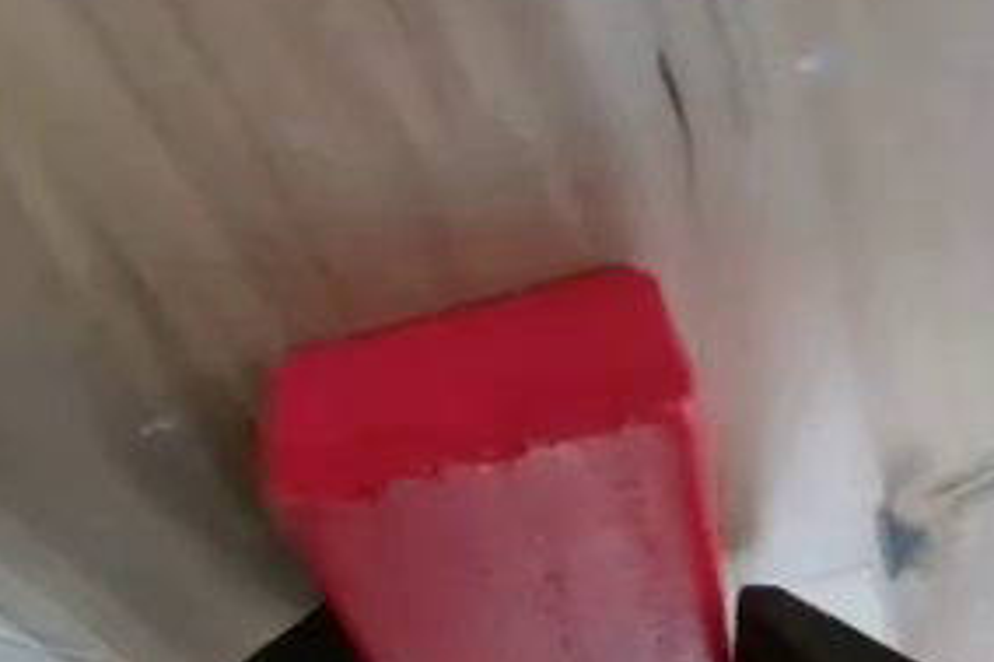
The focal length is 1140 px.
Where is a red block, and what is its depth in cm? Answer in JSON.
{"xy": [509, 509], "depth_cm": 7.9}
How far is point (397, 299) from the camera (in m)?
0.081
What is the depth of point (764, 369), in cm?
9.1
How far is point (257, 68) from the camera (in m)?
0.067
